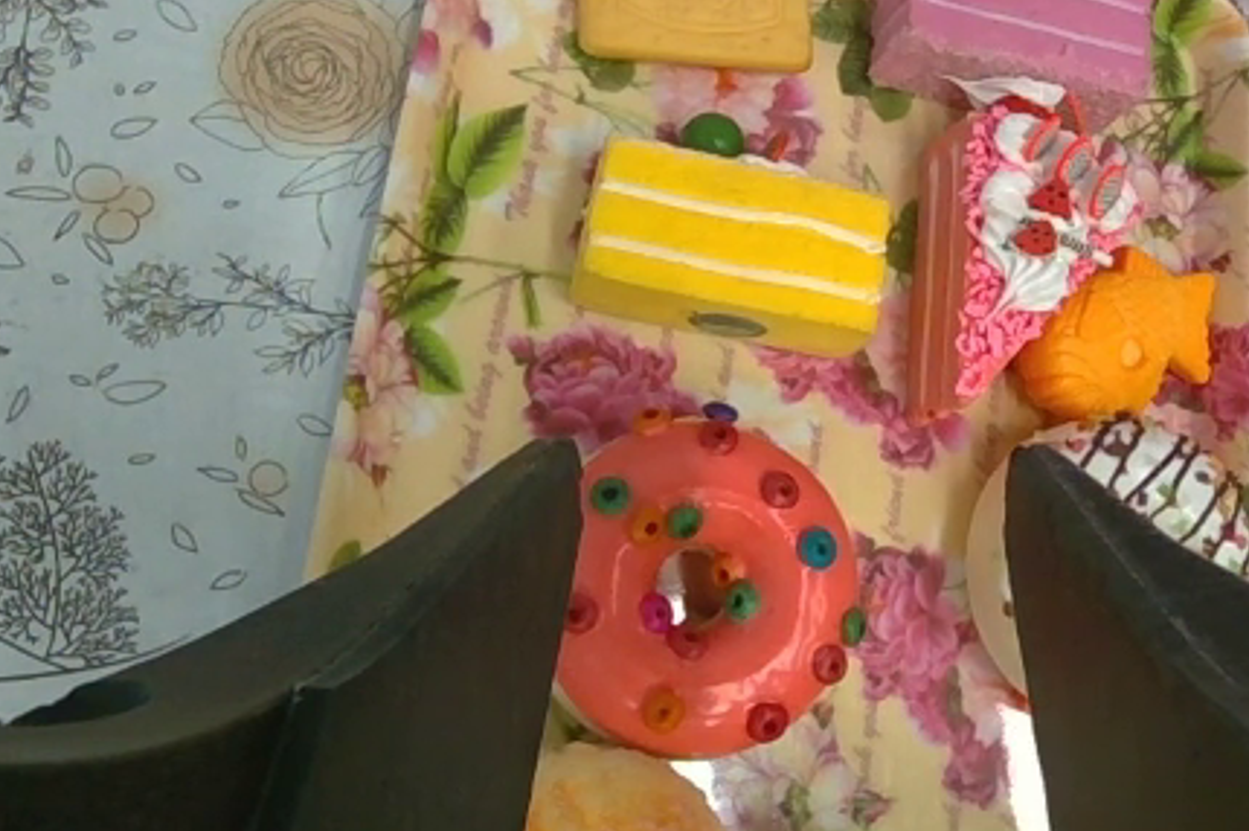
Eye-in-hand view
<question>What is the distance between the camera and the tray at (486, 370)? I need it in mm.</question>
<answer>271 millimeters</answer>
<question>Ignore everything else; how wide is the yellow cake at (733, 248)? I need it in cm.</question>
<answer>3.8 centimeters</answer>
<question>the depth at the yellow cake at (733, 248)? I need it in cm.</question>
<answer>26.3 centimeters</answer>
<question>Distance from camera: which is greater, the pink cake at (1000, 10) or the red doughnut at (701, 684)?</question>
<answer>The pink cake</answer>
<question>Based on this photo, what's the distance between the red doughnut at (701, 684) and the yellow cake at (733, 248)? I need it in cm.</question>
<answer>8.8 centimeters</answer>
